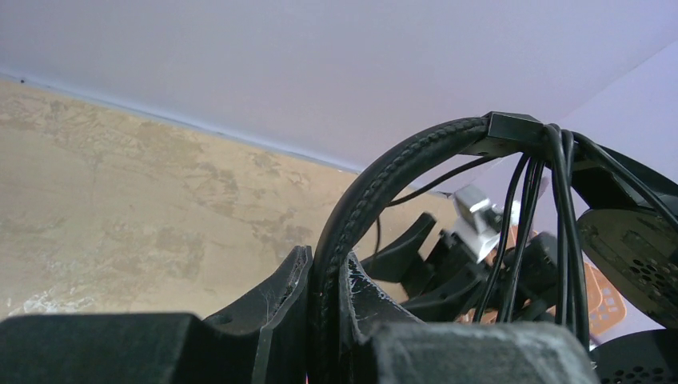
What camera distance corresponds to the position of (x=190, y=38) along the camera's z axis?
0.54m

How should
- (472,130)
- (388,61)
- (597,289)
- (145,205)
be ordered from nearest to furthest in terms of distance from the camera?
(472,130), (145,205), (388,61), (597,289)

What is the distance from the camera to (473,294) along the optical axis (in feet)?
1.14

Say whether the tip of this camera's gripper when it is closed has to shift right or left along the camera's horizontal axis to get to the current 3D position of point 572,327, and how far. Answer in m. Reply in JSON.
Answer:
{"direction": "right", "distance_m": 0.087}

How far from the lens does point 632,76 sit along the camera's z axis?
73.8cm

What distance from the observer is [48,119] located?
528mm

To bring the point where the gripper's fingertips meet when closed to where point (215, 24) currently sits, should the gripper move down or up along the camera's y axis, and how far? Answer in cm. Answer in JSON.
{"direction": "up", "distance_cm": 29.1}

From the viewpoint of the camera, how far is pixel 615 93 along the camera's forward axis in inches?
29.88

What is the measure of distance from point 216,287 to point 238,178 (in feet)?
0.72

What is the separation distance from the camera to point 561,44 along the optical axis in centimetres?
65.8

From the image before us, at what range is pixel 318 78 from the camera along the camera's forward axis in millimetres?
642

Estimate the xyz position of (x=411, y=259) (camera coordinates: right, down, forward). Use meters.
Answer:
(0.084, 0.081, 0.431)

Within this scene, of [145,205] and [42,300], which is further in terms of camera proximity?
[145,205]

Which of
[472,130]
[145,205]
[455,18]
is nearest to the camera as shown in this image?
[472,130]

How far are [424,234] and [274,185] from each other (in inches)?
14.99

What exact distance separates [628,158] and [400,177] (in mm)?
100

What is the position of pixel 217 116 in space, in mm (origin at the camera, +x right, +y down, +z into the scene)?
(-254, -157, 683)

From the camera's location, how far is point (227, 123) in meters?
0.70

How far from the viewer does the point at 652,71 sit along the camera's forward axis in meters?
0.71

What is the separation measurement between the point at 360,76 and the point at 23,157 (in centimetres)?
54.4

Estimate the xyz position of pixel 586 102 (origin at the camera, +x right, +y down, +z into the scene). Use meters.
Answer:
(0.575, -0.219, 0.807)

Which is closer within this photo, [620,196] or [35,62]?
[620,196]

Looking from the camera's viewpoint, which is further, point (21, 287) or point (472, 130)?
point (21, 287)

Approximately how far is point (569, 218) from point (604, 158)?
3.9cm

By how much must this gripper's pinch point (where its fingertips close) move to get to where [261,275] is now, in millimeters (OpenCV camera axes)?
(-134, 113, 441)

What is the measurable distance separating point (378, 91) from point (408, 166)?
1.986 feet

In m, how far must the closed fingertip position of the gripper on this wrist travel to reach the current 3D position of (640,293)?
0.15
